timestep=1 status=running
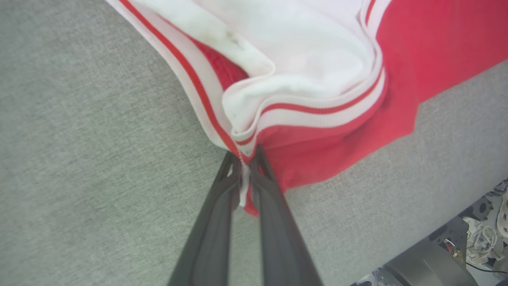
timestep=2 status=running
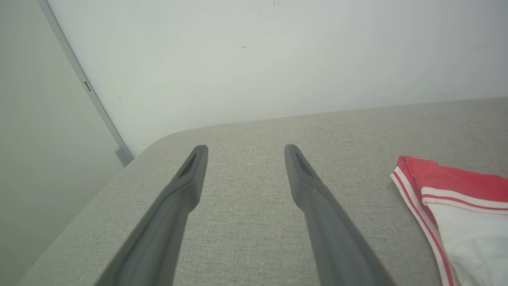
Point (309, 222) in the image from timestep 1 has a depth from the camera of 13.6 centimeters.
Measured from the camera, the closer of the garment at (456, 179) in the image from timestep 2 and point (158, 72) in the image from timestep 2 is the garment at (456, 179) in the image from timestep 2.
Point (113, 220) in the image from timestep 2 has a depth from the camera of 28.6 centimeters.
